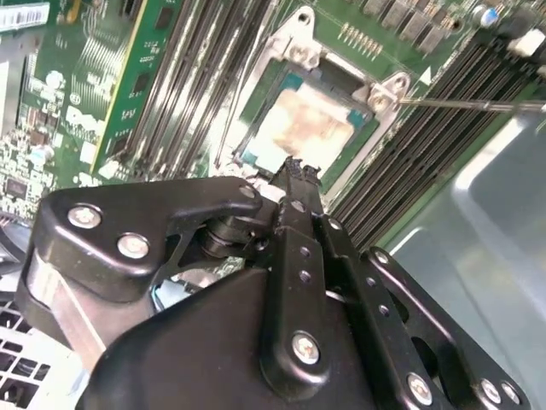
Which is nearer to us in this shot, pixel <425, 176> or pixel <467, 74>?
pixel <467, 74>
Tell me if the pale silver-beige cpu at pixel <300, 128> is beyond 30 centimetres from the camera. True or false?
false
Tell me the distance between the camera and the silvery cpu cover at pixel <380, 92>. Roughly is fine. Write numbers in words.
sixteen centimetres
